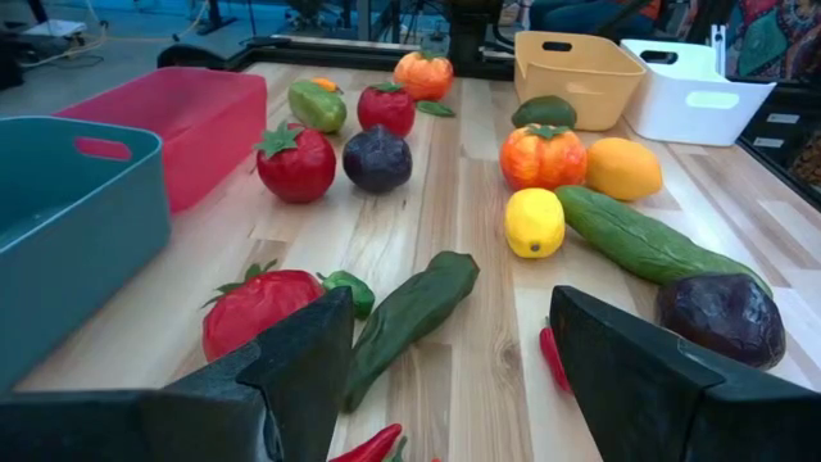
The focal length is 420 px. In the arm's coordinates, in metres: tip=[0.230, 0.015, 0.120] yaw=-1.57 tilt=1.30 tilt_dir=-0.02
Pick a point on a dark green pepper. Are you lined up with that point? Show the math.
Dark green pepper: pixel (411, 308)
Where the gripper would land if lowered vertically: below the image
Error right in the image ~ -0.007 m
Error up in the image ~ 0.096 m
Image right, in the arm's axes = (cos(yaw), sin(yaw)) = (cos(-1.57), sin(-1.57)) = (0.001, -1.000)
Image up, in the arm's axes = (-sin(yaw), cos(yaw)) = (1.000, 0.001)
Move = error right * image right + error up * image up = -0.007 * (0.001, -1.000) + 0.096 * (1.000, 0.001) = (0.096, 0.007) m
New position = tip + move = (0.230, 0.015) + (0.096, 0.007) = (0.326, 0.022) m
Distance to move = sqrt(0.096**2 + 0.007**2) = 0.096 m
Lined up (within 0.02 m)? 0.096 >= 0.02, so no
